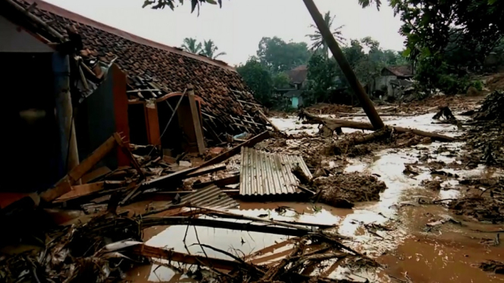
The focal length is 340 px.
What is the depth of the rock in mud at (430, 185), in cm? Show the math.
Endpoints: (421, 185), (440, 185)
Real span ≈ 29.4 cm
Apparent span = 440 - 421 = 19 px
Distance = focal length * real span / apparent span = 340 * 29.4 / 19 = 526.1 cm
